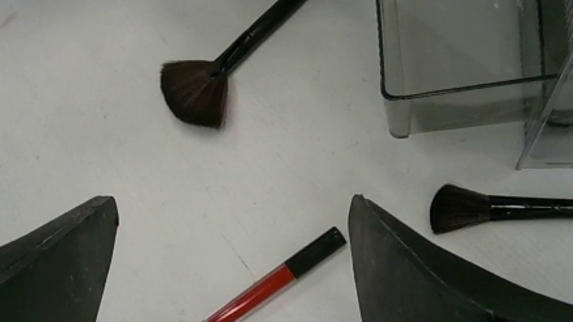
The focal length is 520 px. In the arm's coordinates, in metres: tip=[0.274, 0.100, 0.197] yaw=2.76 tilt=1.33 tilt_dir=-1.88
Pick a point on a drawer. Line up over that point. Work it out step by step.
Drawer: at (464, 89)
Spot straight below the gripper: (324, 304)
Offset right in the image ≈ 0.083 m
Offset up in the image ≈ 0.082 m
Image right, in the arm's axes = (cos(yaw), sin(yaw)) = (cos(2.76), sin(2.76)) = (-0.928, 0.372)
Image up, in the arm's axes = (-sin(yaw), cos(yaw)) = (-0.372, -0.928)
Move = offset right * image right + offset up * image up = 0.083 * (-0.928, 0.372) + 0.082 * (-0.372, -0.928) = (-0.108, -0.045) m
New position = tip + move = (0.274, 0.100) + (-0.108, -0.045) = (0.166, 0.055) m
Distance to move = sqrt((-0.108)^2 + (-0.045)^2) = 0.117 m
Lined up to begin with (within 0.02 m)? 0.117 >= 0.02, so no
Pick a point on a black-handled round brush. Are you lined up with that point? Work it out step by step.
Black-handled round brush: at (543, 208)
Spot straight below the gripper: (324, 304)
Offset right in the image ≈ 0.127 m
Offset up in the image ≈ 0.046 m
Image right, in the arm's axes = (cos(yaw), sin(yaw)) = (cos(2.76), sin(2.76)) = (-0.928, 0.372)
Image up, in the arm's axes = (-sin(yaw), cos(yaw)) = (-0.372, -0.928)
Move = offset right * image right + offset up * image up = 0.127 * (-0.928, 0.372) + 0.046 * (-0.372, -0.928) = (-0.135, 0.005) m
New position = tip + move = (0.274, 0.100) + (-0.135, 0.005) = (0.139, 0.105) m
Distance to move = sqrt((-0.135)^2 + 0.005^2) = 0.135 m
Lined up (within 0.02 m)? 0.135 >= 0.02, so no
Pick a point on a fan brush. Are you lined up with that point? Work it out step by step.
Fan brush: at (227, 62)
Spot straight below the gripper: (324, 304)
Offset right in the image ≈ -0.062 m
Offset up in the image ≈ 0.177 m
Image right, in the arm's axes = (cos(yaw), sin(yaw)) = (cos(2.76), sin(2.76)) = (-0.928, 0.372)
Image up, in the arm's axes = (-sin(yaw), cos(yaw)) = (-0.372, -0.928)
Move = offset right * image right + offset up * image up = -0.062 * (-0.928, 0.372) + 0.177 * (-0.372, -0.928) = (-0.008, -0.187) m
New position = tip + move = (0.274, 0.100) + (-0.008, -0.187) = (0.266, -0.087) m
Distance to move = sqrt((-0.008)^2 + (-0.187)^2) = 0.187 m
Lined up (within 0.02 m)? 0.187 >= 0.02, so no
